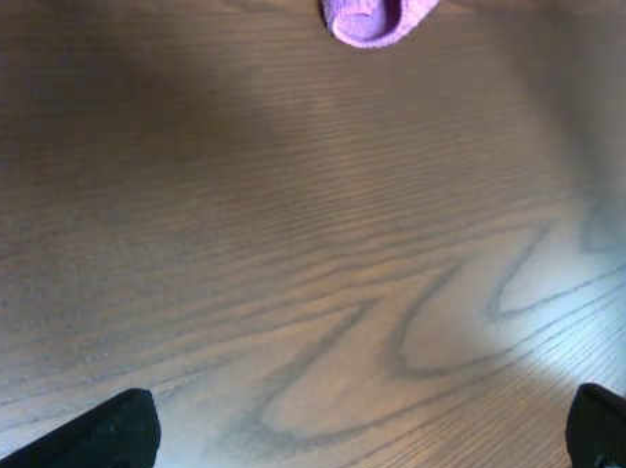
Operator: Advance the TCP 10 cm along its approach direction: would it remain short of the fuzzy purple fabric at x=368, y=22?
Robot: yes
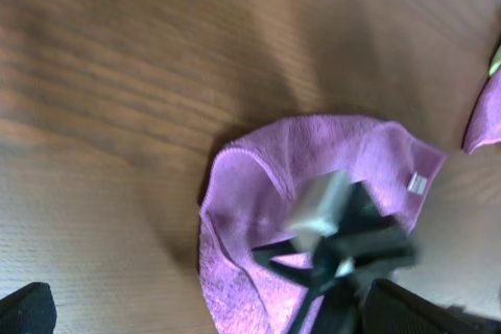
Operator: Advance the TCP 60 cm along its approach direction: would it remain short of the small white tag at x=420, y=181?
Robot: no
